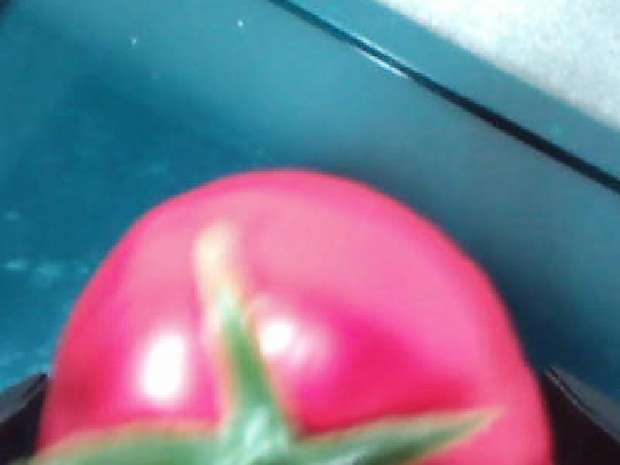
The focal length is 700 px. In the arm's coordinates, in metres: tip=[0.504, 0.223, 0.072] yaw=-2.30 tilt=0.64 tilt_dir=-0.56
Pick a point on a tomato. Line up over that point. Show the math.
Tomato: pixel (293, 409)
Going straight down, the gripper lands at: (303, 394)
Offset right in the picture ≈ 0.003 m
Offset up in the picture ≈ -0.004 m
Picture right, in the arm's axes = (cos(yaw), sin(yaw)) = (cos(-2.30), sin(-2.30)) = (-0.666, -0.746)
Picture up, in the arm's axes = (-sin(yaw), cos(yaw)) = (0.746, -0.666)
Move = offset right × picture right + offset up × picture up = 0.003 × (-0.666, -0.746) + (-0.004) × (0.746, -0.666) = (-0.005, 0.000) m
Goal = tip + move = (0.504, 0.223) + (-0.005, 0.000) = (0.499, 0.223) m
Distance to move = √((-0.005)² + 0.000²) = 0.005 m
Lined up before the move (within 0.02 m)? 0.005 < 0.02, so yes
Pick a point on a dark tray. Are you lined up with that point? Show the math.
Dark tray: pixel (124, 50)
Going straight down, the gripper lands at: (303, 394)
Offset right in the picture ≈ -0.043 m
Offset up in the picture ≈ 0.077 m
Picture right, in the arm's axes = (cos(yaw), sin(yaw)) = (cos(-2.30), sin(-2.30)) = (-0.666, -0.746)
Picture up, in the arm's axes = (-sin(yaw), cos(yaw)) = (0.746, -0.666)
Move = offset right × picture right + offset up × picture up = -0.043 × (-0.666, -0.746) + 0.077 × (0.746, -0.666) = (0.086, -0.019) m
Goal = tip + move = (0.504, 0.223) + (0.086, -0.019) = (0.590, 0.204) m
Distance to move = √(0.086² + (-0.019)²) = 0.088 m
Lined up (within 0.02 m)? 0.088 ≥ 0.02, so no
